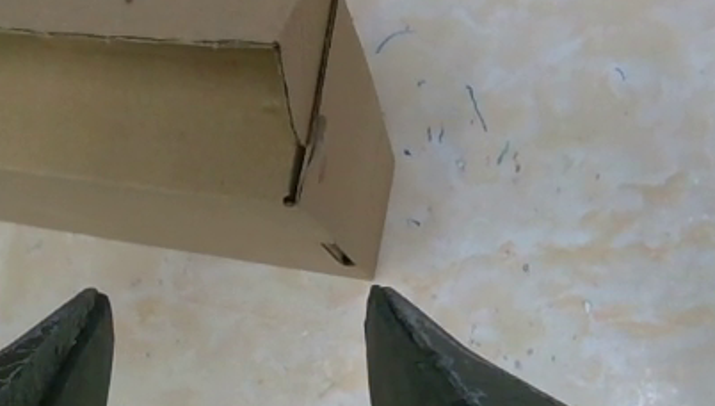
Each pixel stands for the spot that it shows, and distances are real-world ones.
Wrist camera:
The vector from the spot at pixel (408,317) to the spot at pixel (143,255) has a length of 0.280 meters.
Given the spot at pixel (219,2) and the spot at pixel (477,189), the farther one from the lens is the spot at pixel (477,189).
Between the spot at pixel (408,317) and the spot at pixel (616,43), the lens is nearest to the spot at pixel (408,317).
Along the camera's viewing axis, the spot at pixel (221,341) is 0.370 meters out.
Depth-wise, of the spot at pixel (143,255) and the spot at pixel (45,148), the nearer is the spot at pixel (45,148).
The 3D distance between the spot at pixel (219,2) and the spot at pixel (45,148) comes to 0.068 meters.
